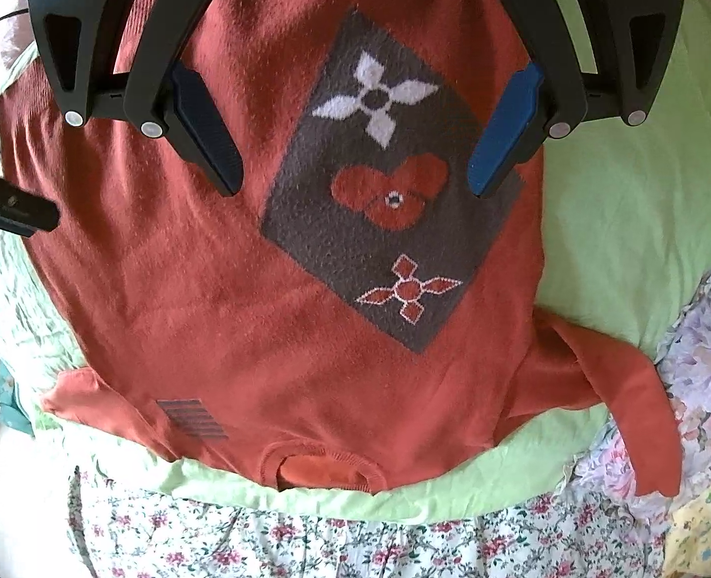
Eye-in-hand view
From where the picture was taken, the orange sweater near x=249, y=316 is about 228mm away.
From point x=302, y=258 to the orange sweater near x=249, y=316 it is 68mm.
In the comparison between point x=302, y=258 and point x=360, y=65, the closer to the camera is point x=360, y=65.
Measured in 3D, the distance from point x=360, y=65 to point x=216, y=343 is 235mm.
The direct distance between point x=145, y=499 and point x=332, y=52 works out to 752mm.
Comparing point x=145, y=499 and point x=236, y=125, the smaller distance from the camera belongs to point x=236, y=125.
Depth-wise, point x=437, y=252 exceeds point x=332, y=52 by 69mm.
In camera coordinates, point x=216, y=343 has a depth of 247mm.
